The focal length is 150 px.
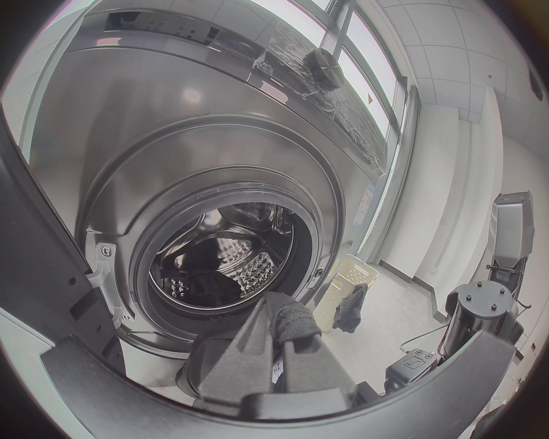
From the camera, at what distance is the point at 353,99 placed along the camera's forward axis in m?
0.19

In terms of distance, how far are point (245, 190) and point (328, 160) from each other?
0.13m

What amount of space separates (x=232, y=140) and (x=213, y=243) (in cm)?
43.2

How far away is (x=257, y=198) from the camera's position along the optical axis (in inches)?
6.90

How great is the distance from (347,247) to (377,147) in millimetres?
259

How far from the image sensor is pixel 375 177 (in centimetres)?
31.5

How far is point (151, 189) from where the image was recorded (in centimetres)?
11.3

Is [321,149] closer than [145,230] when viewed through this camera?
No

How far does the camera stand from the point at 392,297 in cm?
117.0

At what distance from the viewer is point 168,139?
0.10 metres

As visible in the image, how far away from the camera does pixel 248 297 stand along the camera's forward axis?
0.37 meters

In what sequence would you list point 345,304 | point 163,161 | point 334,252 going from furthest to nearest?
point 345,304
point 334,252
point 163,161

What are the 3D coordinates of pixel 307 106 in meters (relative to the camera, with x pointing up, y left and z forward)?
(0.135, -0.040, 0.150)

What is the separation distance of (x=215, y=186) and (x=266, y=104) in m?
0.10

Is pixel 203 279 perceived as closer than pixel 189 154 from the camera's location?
No

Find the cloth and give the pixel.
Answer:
(292, 320)

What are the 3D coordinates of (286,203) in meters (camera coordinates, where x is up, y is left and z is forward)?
(0.022, -0.018, 0.202)

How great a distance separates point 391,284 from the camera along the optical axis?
146.6cm
